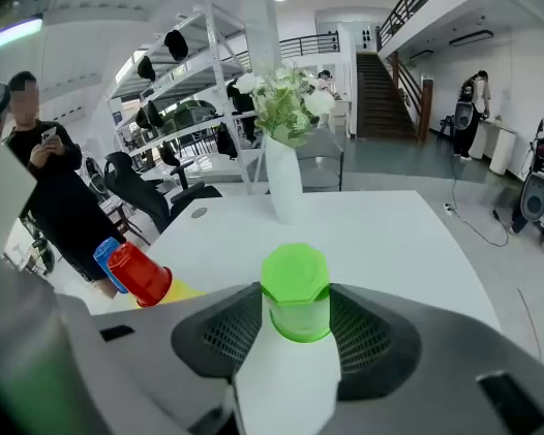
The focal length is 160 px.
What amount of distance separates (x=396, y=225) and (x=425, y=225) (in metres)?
0.078

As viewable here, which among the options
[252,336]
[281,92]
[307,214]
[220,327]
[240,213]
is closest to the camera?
[220,327]

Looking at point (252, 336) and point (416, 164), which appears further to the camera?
point (416, 164)

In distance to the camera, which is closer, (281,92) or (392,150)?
(281,92)

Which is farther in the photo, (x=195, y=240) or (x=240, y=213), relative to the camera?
(x=240, y=213)

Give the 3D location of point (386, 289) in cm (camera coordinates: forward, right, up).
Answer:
(19.8, 18.0, -12.1)

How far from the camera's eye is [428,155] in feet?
5.233

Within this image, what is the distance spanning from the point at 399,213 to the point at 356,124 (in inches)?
121.71

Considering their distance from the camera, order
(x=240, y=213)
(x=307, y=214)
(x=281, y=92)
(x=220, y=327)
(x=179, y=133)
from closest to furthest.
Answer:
1. (x=220, y=327)
2. (x=281, y=92)
3. (x=307, y=214)
4. (x=240, y=213)
5. (x=179, y=133)

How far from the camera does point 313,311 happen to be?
0.104 meters

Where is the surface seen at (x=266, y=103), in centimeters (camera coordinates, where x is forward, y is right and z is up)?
(23.1, -1.5, 19.4)

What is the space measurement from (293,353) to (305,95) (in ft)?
1.207

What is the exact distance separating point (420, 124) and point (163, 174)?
14.194 ft

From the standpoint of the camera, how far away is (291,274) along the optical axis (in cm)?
11.0

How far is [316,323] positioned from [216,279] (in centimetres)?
23.5

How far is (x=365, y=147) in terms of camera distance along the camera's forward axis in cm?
219.7

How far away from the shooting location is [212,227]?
0.430m

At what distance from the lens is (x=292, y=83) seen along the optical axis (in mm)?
182

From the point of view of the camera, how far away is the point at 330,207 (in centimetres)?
39.1

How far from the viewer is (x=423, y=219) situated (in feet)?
0.901

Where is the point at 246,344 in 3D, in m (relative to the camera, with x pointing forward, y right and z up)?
(0.097, -0.021, -0.092)

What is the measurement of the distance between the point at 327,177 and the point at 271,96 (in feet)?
3.720

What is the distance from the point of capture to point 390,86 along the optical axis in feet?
7.306
